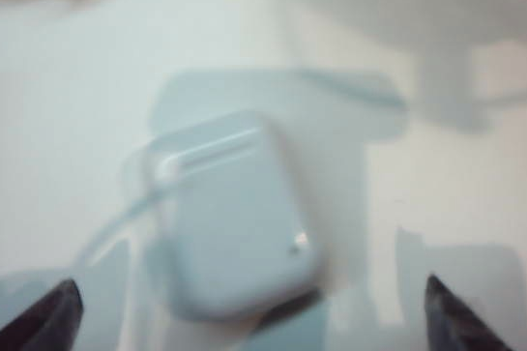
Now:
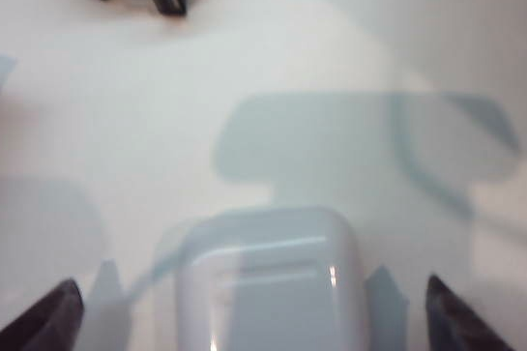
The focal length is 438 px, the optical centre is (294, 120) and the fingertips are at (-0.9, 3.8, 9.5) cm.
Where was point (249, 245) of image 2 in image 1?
[197, 146]
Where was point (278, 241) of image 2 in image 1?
[220, 137]
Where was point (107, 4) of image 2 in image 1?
out of view
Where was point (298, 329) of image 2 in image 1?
[249, 192]
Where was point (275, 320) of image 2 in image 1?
[231, 190]
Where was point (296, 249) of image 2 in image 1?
[235, 139]
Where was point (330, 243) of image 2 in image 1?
[260, 130]
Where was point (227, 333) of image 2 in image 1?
[197, 207]
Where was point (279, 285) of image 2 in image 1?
[229, 166]
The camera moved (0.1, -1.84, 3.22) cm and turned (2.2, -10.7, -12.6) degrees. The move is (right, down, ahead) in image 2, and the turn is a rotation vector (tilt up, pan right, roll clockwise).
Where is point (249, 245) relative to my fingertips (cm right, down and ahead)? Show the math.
Same point in image 1: (197, 146)
Lens distortion: small
Corrected for the turn = (197, 146) rotated by (-2.2, 10.7, 12.6) degrees = (275, 150)
Parallax in y = 150 − 245 = -95 px
Pixels from centre = 150 − 120 = 30 px
Depth = (focal length × move down − pixels from centre × move ahead) ÷ parallax = (438 × (-1.84) − 30 × 3.22) ÷ (-95) = (-805.92 − 96.6) ÷ (-95) = -902.52 ÷ (-95) = 9.5 cm
Right of the camera = (x − centre x) × depth ÷ focal length = (249 − 294) × 9.5 ÷ 438 = -1.0 cm
Down from the camera = (y − centre y) × depth ÷ focal length = (245 − 120) × 9.5 ÷ 438 = 2.7 cm
Offset = (right, down, depth) − fingertips = (-1.0, 2.7, 9.5) − (-0.9, 3.8, 9.5) = (-0.1, -1.1, 0.0) cm
If I closed now, would that point be between the fingertips? maybe
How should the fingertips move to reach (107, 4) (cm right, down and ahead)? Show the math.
Same point in image 1: out of view, so can't triangulate
Estimated depth ≈ 13.0 cm
Right of the camera = (x − centre x) × depth ÷ focal length = (107 − 294) × 13.0 ÷ 438 = -5.6 cm
Down from the camera = (y − centre y) × depth ÷ focal length = (4 − 120) × 13.0 ÷ 438 = -3.4 cm
Offset = (right, down, depth) − fingertips = (-5.6, -3.4, 13.0) − (-0.9, 3.8, 9.5) = (-4.7, -7.2, 3.5) cm
If I closed now, would that point be between the fingertips? no
